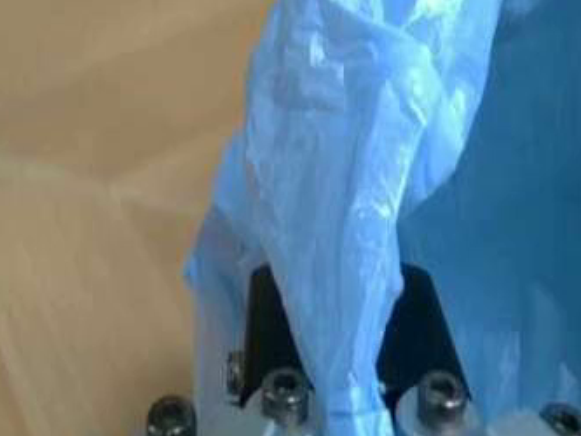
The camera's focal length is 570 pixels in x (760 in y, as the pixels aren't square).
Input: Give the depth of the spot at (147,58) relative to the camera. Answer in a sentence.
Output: It's about 67.0 cm away.
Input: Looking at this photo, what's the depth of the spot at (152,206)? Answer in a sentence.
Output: It's 56.3 cm away.
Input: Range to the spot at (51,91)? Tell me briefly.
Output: Maybe 62.2 cm.
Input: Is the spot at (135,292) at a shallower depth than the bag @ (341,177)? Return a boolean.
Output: false
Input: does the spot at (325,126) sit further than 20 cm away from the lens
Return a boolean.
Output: false
